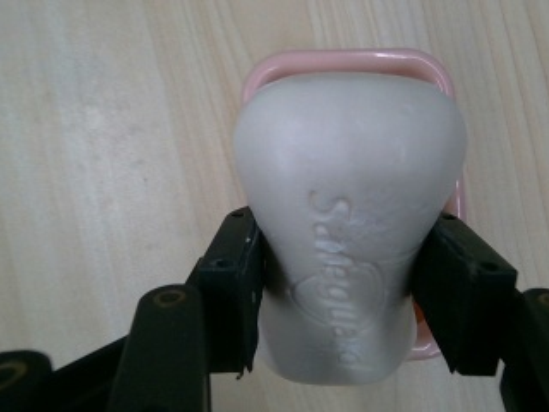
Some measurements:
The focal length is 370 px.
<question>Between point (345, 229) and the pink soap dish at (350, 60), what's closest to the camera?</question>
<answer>Point (345, 229)</answer>
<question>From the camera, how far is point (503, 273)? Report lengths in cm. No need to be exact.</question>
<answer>6 cm</answer>
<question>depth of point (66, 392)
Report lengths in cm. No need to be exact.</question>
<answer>6 cm</answer>
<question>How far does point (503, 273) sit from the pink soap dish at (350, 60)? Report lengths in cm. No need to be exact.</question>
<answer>10 cm</answer>
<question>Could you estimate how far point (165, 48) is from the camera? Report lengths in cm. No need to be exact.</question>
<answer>18 cm</answer>
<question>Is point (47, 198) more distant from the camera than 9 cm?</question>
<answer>Yes</answer>
